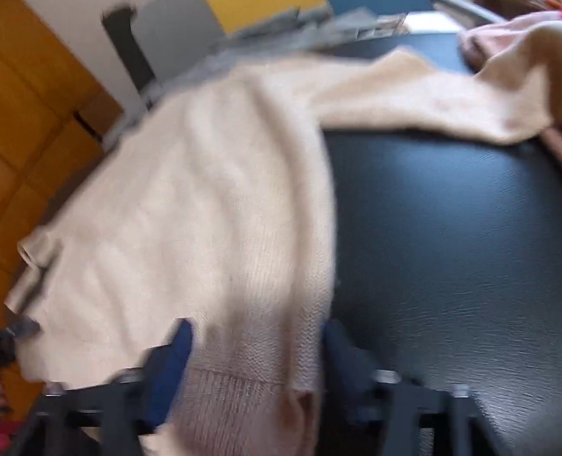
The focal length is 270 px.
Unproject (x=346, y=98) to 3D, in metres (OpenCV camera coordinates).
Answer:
(0.067, -0.128, 0.238)

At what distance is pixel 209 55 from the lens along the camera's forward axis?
823mm

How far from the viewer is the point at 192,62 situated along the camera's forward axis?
0.89m

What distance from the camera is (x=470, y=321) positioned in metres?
0.11

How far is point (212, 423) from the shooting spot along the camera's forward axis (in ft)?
0.38

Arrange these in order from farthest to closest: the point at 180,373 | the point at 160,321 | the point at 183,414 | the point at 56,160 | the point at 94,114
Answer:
the point at 94,114
the point at 56,160
the point at 160,321
the point at 183,414
the point at 180,373

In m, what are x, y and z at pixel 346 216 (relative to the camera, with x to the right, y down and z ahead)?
(0.043, -0.008, 0.174)

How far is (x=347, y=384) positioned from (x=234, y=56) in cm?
86.9

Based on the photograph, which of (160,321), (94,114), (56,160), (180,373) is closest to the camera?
(180,373)

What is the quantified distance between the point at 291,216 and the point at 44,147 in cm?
131.7

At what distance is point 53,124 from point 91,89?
357mm

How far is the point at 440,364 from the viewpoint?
10.1 centimetres

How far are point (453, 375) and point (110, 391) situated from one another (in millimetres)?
143

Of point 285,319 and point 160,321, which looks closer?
point 285,319

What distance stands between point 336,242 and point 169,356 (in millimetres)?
118

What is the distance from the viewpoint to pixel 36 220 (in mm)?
781

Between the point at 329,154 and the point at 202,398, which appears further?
the point at 329,154

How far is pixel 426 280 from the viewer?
0.13m

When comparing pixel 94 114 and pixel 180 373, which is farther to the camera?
pixel 94 114

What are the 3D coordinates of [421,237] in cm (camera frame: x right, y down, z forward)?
(8.3, 0.4, 14.4)

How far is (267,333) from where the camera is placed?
0.14 m

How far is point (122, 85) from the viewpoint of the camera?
47.63 inches

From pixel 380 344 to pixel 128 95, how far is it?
172.3 cm
